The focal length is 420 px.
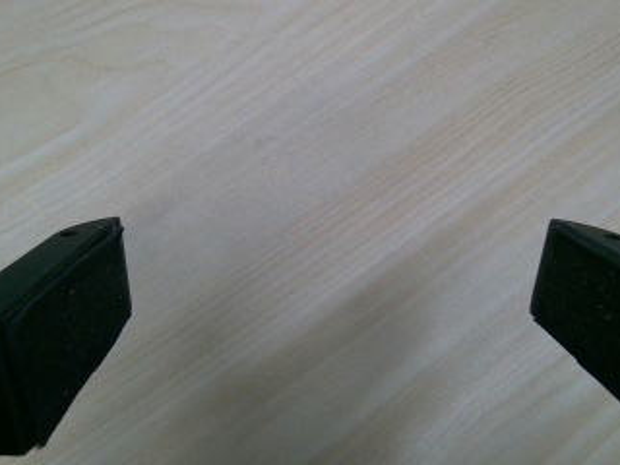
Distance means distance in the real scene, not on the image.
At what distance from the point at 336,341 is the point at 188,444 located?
0.165 feet

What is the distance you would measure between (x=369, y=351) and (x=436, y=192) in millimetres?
56

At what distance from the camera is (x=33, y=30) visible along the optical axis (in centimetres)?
14.2

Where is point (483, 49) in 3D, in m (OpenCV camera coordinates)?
(0.064, -0.067, 0.155)

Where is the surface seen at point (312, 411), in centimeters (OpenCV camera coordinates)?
(0.1, 5.2, 12.1)

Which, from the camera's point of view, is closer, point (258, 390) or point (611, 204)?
point (258, 390)

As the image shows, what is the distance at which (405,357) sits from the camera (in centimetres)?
12.7

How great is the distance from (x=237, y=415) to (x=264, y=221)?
5.8 cm

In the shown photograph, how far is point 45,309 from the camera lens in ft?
0.21

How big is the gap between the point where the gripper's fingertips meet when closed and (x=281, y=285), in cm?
2.7

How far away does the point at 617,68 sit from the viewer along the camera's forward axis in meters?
0.16

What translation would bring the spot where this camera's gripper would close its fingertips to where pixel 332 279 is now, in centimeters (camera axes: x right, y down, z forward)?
(-0.1, 1.3, 1.9)

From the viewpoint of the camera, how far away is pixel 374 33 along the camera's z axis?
153 millimetres

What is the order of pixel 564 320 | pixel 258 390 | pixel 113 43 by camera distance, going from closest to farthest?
1. pixel 564 320
2. pixel 258 390
3. pixel 113 43

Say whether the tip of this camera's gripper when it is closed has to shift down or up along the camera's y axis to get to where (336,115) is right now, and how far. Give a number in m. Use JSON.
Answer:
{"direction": "up", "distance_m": 0.042}

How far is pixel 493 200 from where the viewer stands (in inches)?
5.57

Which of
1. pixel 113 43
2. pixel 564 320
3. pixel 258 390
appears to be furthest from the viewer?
pixel 113 43

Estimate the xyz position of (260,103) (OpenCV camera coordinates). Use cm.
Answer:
(-1.7, -4.4, 14.3)

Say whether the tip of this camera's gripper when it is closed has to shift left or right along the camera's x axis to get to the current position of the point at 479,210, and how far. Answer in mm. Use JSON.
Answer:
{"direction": "right", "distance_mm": 49}

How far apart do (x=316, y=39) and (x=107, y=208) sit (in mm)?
92

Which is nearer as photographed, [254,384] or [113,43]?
[254,384]

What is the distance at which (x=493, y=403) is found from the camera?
0.12 metres

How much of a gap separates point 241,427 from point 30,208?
93mm

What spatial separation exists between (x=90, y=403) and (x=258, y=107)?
104 millimetres

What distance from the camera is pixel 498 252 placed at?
0.14 meters

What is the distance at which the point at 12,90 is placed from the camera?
0.448 ft

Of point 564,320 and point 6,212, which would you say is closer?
point 564,320
